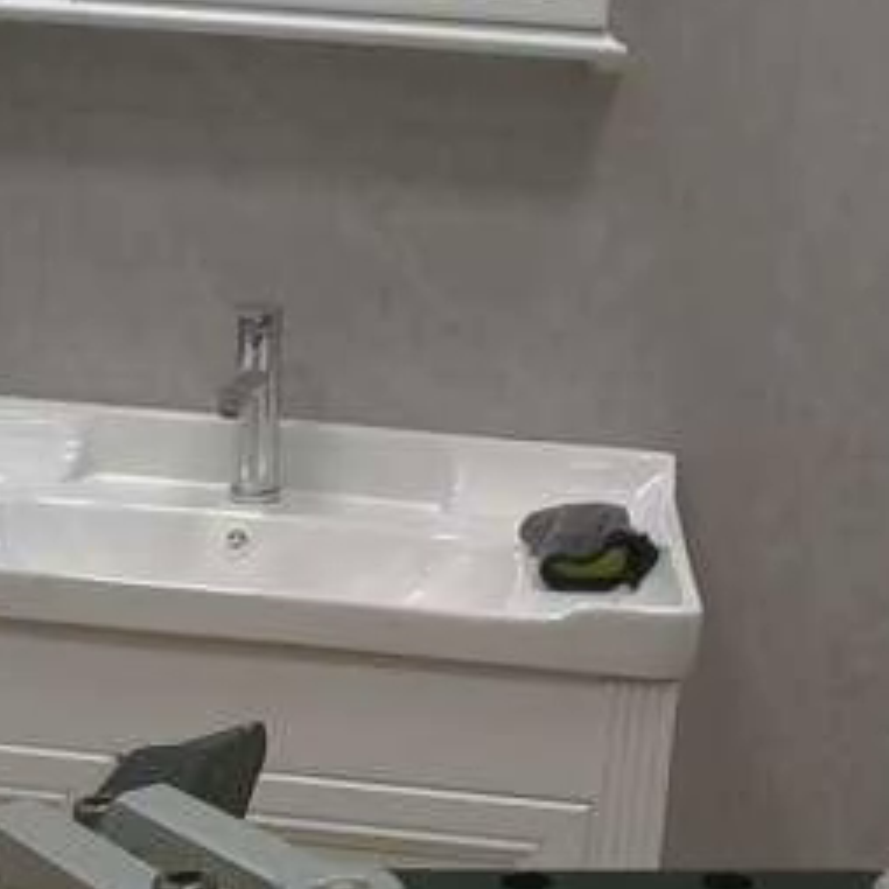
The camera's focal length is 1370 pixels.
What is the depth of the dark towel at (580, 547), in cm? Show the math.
Actual size: about 10.3 cm
Edges: (530, 547), (656, 547)
Apparent size = 656 - 530 = 126 px
Distance from the camera = focal length * actual size / apparent size = 1370 * 10.3 / 126 = 112.0 cm
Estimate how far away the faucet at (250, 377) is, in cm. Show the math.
Actual size: about 18.6 cm
Edges: (250, 306), (250, 502)
Apparent size = 502 - 306 = 196 px
Distance from the camera = focal length * actual size / apparent size = 1370 * 18.6 / 196 = 130.0 cm
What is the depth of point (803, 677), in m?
1.360
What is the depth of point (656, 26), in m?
1.273
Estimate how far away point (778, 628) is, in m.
1.354
